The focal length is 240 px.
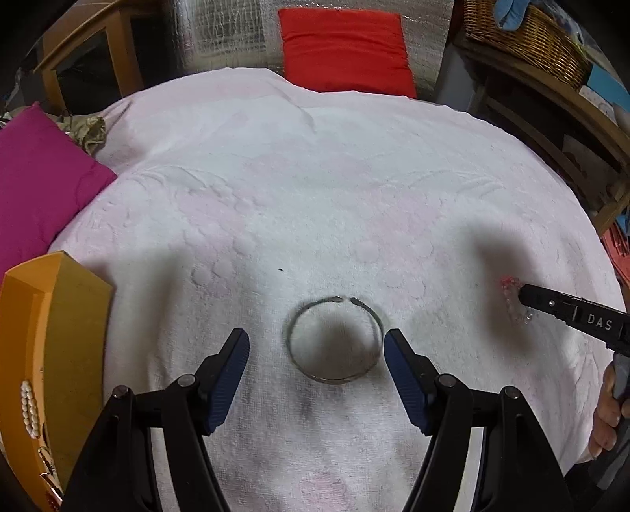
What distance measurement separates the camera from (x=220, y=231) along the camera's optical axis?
0.20m

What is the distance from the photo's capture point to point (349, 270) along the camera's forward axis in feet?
0.59

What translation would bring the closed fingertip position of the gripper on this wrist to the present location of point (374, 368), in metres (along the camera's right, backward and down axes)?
(0.038, -0.010, 0.027)

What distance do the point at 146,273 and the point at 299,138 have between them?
0.25 m

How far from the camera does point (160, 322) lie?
151 mm

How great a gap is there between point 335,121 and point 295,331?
1.069 feet

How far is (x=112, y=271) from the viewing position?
17.4cm

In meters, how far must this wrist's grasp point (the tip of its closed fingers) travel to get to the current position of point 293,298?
0.04

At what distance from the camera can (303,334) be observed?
155mm

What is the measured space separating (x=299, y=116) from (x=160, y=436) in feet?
1.36

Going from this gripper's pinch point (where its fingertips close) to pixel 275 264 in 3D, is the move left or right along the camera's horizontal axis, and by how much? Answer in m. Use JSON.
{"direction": "left", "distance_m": 0.029}

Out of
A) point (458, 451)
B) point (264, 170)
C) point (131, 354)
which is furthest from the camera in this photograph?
point (264, 170)

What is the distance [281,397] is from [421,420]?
8.9 cm

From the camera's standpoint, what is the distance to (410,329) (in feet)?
0.50

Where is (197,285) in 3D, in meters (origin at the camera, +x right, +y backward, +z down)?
(-0.090, -0.170, 0.012)

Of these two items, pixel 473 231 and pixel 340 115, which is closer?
pixel 473 231

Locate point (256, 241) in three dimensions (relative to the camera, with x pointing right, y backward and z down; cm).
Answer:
(-4.7, -19.3, -2.3)

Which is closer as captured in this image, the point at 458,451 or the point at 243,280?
the point at 458,451

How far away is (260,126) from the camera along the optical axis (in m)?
0.32

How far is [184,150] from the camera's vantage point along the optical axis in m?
0.31

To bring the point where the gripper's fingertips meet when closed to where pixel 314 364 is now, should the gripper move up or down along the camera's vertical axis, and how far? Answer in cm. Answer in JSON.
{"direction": "down", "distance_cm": 2.4}

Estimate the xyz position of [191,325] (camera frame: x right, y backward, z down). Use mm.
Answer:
(-87, -153, 39)

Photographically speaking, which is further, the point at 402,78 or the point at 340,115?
the point at 402,78

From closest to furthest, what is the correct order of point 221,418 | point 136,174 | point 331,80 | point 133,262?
point 221,418 < point 133,262 < point 136,174 < point 331,80

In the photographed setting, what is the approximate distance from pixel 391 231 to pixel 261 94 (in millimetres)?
356

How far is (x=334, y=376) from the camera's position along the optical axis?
139 millimetres

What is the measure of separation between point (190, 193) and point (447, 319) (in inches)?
10.42
